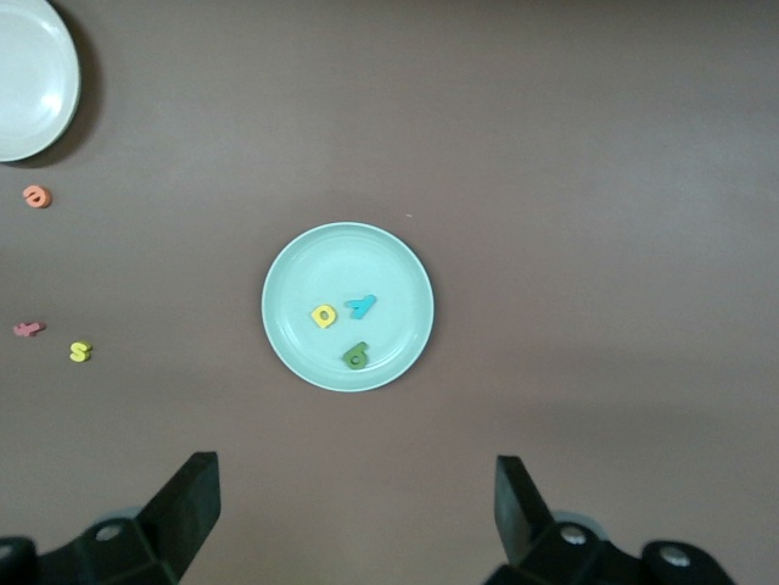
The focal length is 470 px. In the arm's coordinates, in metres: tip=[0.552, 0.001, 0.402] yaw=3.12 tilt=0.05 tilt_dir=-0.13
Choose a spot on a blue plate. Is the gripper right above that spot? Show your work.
Blue plate: at (353, 268)
Where the gripper would land: (397, 307)
Gap right in the picture ~ -0.050 m
Gap up in the picture ~ 0.047 m
Picture right, in the arm's axes = (cos(yaw), sin(yaw)) = (cos(3.12), sin(3.12)) = (-1.000, 0.022)
Picture up, in the arm's axes = (-sin(yaw), cos(yaw)) = (-0.022, -1.000)
Move = gap right * picture right + gap up * picture up = -0.050 * (-1.000, 0.022) + 0.047 * (-0.022, -1.000) = (0.049, -0.048) m
New position = tip + move = (0.552, 0.001) + (0.049, -0.048) = (0.601, -0.047) m
Length of the move = sqrt(0.049**2 + (-0.048)**2) = 0.069 m
Lined up (within 0.02 m)? 0.069 >= 0.02, so no
